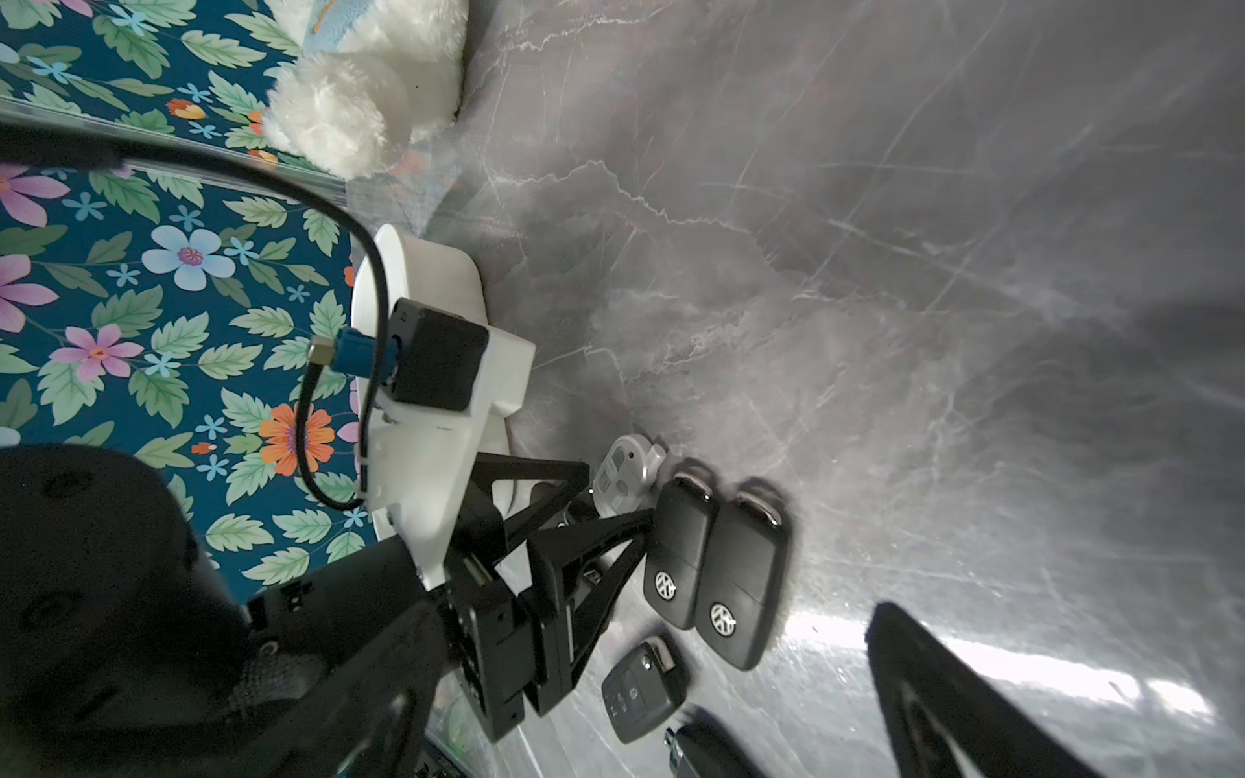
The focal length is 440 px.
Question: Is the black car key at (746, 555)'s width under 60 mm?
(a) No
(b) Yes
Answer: (b) Yes

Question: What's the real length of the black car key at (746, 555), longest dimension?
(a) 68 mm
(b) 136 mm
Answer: (a) 68 mm

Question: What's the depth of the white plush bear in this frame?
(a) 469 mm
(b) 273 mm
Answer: (b) 273 mm

